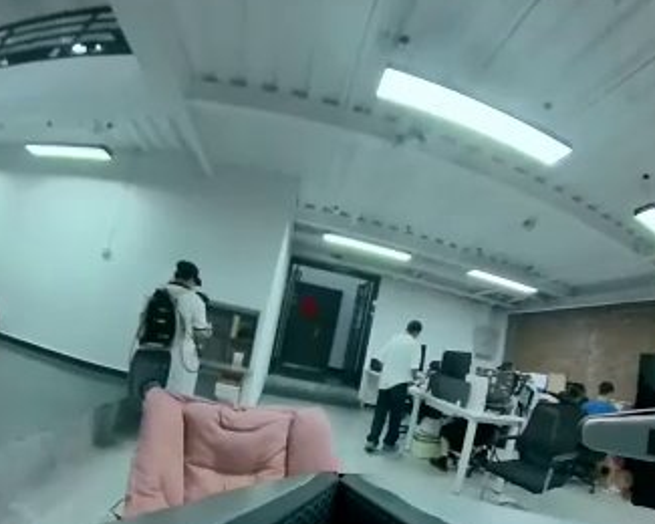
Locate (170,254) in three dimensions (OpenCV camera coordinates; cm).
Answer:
(-166.3, -11.6, 307.8)

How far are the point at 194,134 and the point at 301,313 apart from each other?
301.5cm

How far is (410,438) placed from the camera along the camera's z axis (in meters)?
3.035

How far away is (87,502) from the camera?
1.034m

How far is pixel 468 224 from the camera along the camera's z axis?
3.575 meters

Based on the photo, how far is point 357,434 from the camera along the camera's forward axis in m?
3.337

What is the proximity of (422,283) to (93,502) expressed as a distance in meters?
4.696

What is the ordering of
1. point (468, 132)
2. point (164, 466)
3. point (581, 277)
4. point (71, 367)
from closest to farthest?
point (164, 466)
point (468, 132)
point (71, 367)
point (581, 277)

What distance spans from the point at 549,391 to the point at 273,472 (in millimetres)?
4718

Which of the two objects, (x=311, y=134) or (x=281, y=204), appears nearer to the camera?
(x=311, y=134)

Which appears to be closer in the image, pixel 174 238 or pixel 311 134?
pixel 311 134

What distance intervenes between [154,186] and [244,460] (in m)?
3.308

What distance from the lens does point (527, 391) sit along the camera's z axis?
2572 mm

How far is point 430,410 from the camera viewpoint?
3156mm

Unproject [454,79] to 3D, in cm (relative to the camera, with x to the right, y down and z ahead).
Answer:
(79.5, -120.4, 181.0)

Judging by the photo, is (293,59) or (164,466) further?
(293,59)

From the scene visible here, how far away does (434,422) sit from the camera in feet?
9.878

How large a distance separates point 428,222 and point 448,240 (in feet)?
1.902

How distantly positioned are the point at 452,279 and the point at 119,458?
4666mm

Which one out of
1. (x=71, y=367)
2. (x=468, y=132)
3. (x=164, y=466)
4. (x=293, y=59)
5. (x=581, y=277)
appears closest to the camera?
(x=164, y=466)

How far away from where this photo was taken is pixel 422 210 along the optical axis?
11.695 ft

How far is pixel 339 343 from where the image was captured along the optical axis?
15.509ft

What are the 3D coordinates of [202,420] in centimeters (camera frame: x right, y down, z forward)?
(-39.1, 47.3, 81.3)
